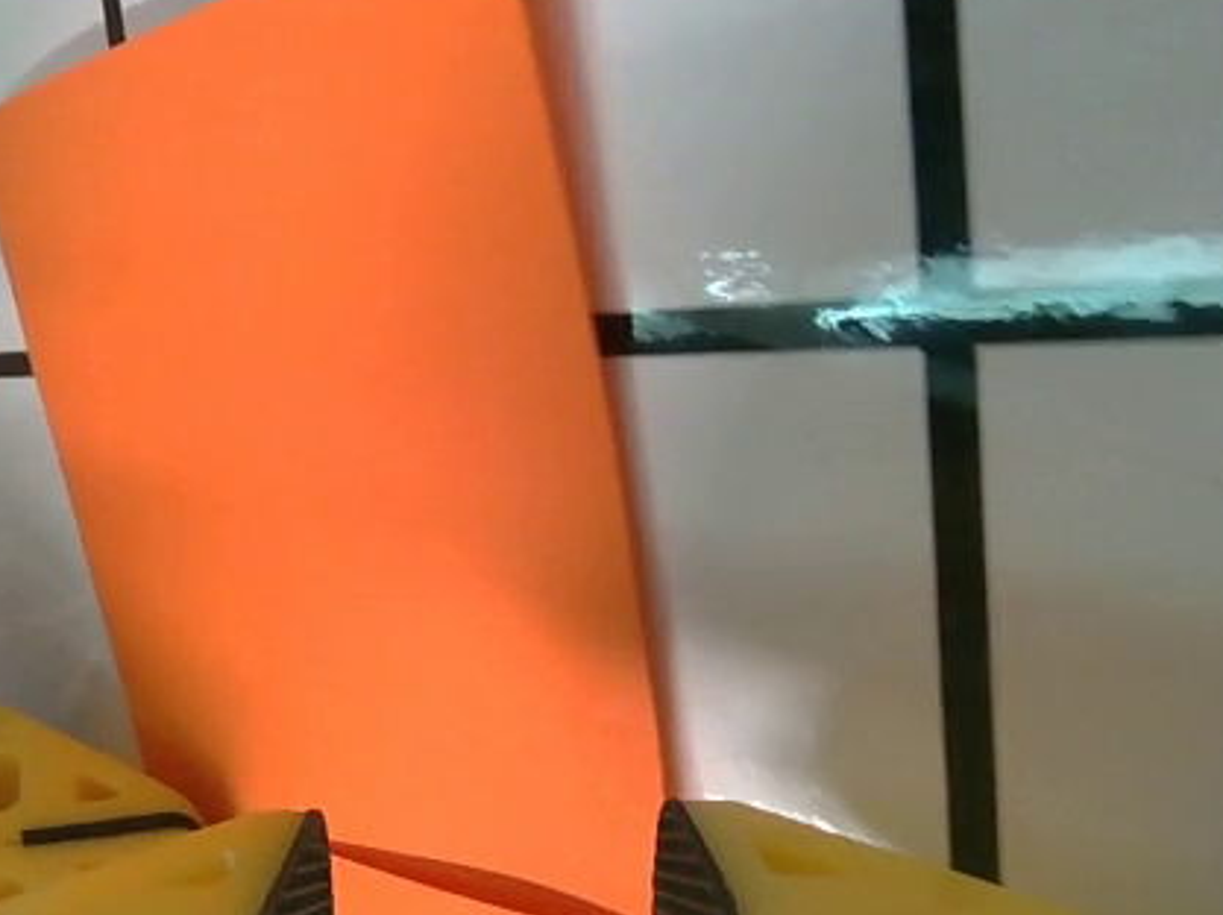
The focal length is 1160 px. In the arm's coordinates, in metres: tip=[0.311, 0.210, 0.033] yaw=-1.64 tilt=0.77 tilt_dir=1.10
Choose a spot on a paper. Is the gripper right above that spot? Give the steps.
Paper: pixel (327, 397)
Spot straight below the gripper: (654, 763)
Error right in the picture ≈ -0.041 m
Error up in the picture ≈ 0.032 m
Picture right, in the arm's axes = (cos(yaw), sin(yaw)) = (cos(-1.64), sin(-1.64)) = (-0.069, -0.998)
Picture up, in the arm's axes = (-sin(yaw), cos(yaw)) = (0.998, -0.069)
Move = error right × picture right + error up × picture up = -0.041 × (-0.069, -0.998) + 0.032 × (0.998, -0.069) = (0.035, 0.039) m
Goal = tip + move = (0.311, 0.210) + (0.035, 0.039) = (0.346, 0.249) m
Distance to move = √(0.035² + 0.039²) = 0.052 m
Lined up (within 0.02 m)? 0.052 ≥ 0.02, so no
